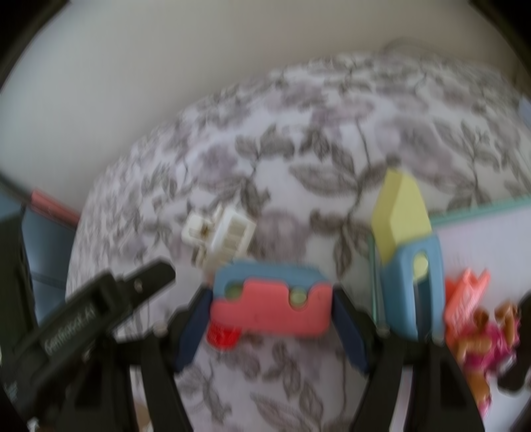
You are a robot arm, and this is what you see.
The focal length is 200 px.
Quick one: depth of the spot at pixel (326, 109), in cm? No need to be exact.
18
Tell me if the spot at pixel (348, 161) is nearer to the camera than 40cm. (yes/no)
Yes.
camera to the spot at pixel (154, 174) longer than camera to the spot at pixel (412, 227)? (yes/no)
Yes.
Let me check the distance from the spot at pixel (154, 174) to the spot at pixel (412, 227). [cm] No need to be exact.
35
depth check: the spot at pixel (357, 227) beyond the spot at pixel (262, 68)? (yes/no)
No.
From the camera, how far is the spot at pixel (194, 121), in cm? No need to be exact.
30
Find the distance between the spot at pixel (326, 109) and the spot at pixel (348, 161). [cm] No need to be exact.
8
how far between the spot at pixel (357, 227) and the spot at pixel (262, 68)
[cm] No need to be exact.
33
